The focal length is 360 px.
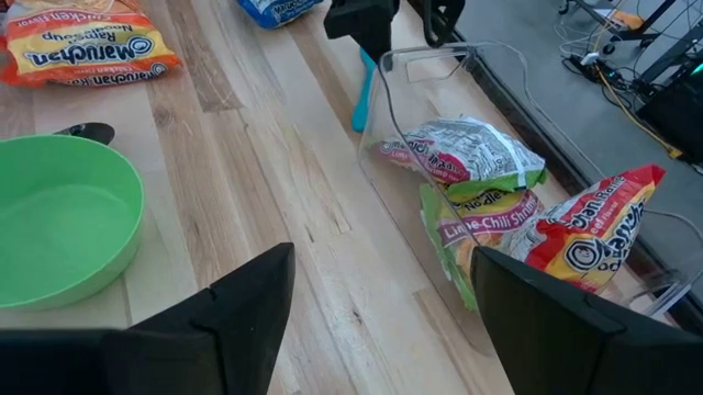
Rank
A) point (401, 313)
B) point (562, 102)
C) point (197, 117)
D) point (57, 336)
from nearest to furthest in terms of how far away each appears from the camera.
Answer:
1. point (57, 336)
2. point (401, 313)
3. point (197, 117)
4. point (562, 102)

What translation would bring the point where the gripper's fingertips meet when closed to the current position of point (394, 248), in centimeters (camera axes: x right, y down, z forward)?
(2.8, 2.4, 20.7)

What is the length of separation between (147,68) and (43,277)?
0.682ft

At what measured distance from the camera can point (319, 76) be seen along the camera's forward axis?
418 millimetres

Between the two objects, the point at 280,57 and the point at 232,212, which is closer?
the point at 232,212

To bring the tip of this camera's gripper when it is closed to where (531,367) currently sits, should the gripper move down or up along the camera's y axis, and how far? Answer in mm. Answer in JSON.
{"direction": "down", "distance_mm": 18}

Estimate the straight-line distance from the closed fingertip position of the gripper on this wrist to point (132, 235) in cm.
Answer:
18.6

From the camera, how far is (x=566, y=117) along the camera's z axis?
85.51 inches

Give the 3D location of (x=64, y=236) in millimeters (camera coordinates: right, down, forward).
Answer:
(-204, 26, 251)

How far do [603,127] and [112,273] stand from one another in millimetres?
2674

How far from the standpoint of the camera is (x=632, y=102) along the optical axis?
2.403 metres

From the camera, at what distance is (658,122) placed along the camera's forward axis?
2.232 m

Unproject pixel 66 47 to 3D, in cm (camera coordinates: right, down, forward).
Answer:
(-24.4, -13.1, 30.4)

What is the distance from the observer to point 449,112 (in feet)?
1.451

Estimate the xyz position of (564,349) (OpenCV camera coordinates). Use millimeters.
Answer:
(40, 28, 67)

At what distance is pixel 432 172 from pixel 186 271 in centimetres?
21.3

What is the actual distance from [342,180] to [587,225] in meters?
0.201

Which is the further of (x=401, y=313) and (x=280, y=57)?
(x=280, y=57)

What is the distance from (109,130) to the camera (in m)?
0.276

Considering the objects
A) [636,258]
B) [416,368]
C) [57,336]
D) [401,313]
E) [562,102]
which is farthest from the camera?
[562,102]

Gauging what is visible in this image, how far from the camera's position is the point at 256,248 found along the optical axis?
28.5 cm

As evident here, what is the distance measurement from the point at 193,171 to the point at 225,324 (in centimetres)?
27.7

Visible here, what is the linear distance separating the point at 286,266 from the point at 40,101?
0.348 meters

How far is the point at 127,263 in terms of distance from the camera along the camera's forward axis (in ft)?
0.802

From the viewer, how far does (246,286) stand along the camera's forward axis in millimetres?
75

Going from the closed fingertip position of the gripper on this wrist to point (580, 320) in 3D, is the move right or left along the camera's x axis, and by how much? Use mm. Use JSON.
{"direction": "right", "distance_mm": 30}

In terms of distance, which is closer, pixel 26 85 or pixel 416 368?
pixel 416 368
